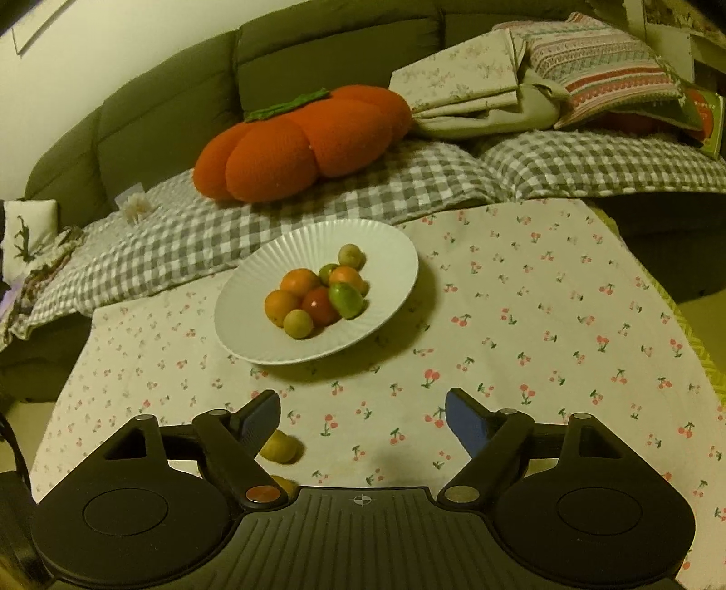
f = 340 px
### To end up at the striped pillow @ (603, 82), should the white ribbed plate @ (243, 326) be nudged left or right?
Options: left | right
right

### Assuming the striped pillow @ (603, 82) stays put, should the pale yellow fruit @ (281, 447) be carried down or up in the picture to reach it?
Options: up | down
up

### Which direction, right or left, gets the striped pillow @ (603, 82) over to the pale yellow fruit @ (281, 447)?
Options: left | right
left

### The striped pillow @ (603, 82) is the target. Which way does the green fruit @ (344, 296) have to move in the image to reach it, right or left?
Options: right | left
right

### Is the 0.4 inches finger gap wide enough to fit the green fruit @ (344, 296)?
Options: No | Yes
No

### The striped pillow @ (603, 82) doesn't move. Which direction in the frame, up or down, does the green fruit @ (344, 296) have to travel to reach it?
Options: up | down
up

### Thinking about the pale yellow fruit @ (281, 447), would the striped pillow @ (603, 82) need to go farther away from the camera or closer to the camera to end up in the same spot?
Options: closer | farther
closer

